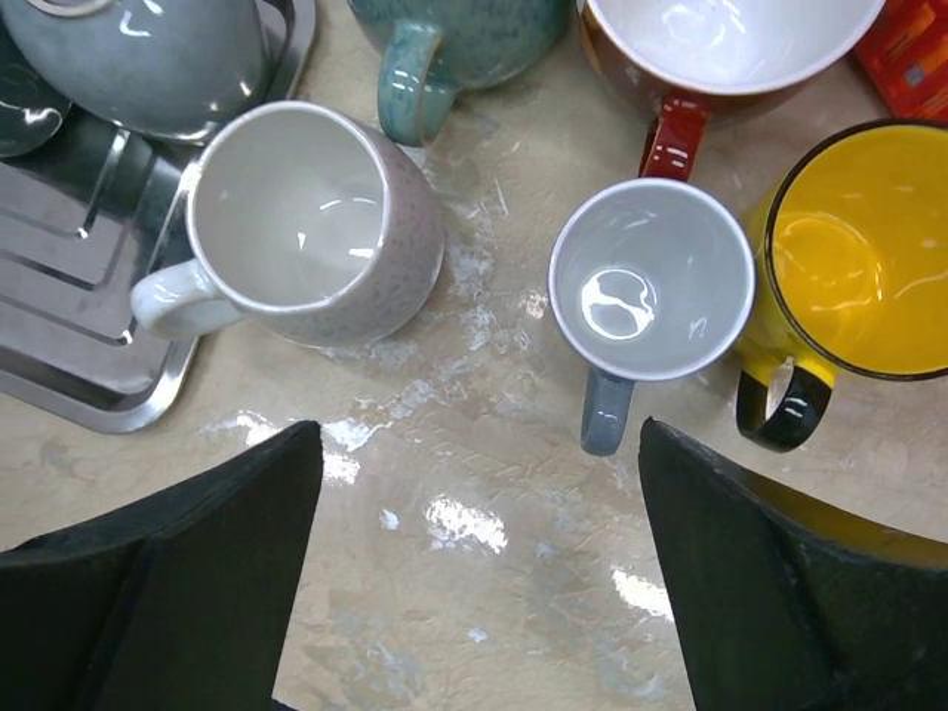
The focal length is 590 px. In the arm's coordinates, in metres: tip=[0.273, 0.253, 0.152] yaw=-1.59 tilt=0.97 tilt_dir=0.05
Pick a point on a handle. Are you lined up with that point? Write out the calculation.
Handle: at (608, 403)
Spot straight below the gripper: (513, 427)
Offset right in the picture ~ 0.040 m
Offset up in the picture ~ 0.010 m
Picture right, in the arm's axes = (cos(yaw), sin(yaw)) = (cos(-1.59), sin(-1.59)) = (-0.019, -1.000)
Picture up, in the arm's axes = (-sin(yaw), cos(yaw)) = (1.000, -0.019)
Move = offset right * picture right + offset up * picture up = 0.040 * (-0.019, -1.000) + 0.010 * (1.000, -0.019) = (0.009, -0.040) m
New position = tip + move = (0.273, 0.253) + (0.009, -0.040) = (0.282, 0.213) m
Distance to move = sqrt(0.009**2 + (-0.040)**2) = 0.041 m
Lined up (within 0.02 m)? 0.041 >= 0.02, so no
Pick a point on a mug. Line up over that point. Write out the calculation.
Mug: at (317, 228)
Spot straight below the gripper: (513, 427)
Offset right in the picture ~ -0.099 m
Offset up in the picture ~ 0.100 m
Picture right, in the arm's axes = (cos(yaw), sin(yaw)) = (cos(-1.59), sin(-1.59)) = (-0.019, -1.000)
Picture up, in the arm's axes = (-sin(yaw), cos(yaw)) = (1.000, -0.019)
Move = offset right * picture right + offset up * picture up = -0.099 * (-0.019, -1.000) + 0.100 * (1.000, -0.019) = (0.102, 0.097) m
New position = tip + move = (0.273, 0.253) + (0.102, 0.097) = (0.375, 0.350) m
Distance to move = sqrt(0.102**2 + 0.097**2) = 0.141 m
Lined up to begin with (within 0.02 m)? 0.141 >= 0.02, so no
